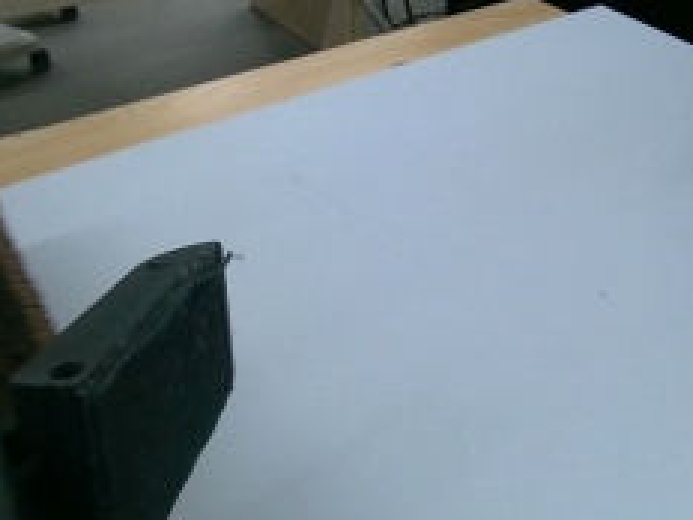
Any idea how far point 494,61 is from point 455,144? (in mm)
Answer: I get 148 mm.
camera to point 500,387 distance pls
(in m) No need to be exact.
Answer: Looks like 0.31 m.
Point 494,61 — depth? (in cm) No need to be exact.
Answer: That's 56 cm.
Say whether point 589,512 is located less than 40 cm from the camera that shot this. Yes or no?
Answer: yes
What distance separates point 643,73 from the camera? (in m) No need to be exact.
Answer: The depth is 0.55 m.
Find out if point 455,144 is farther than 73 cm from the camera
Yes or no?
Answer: no
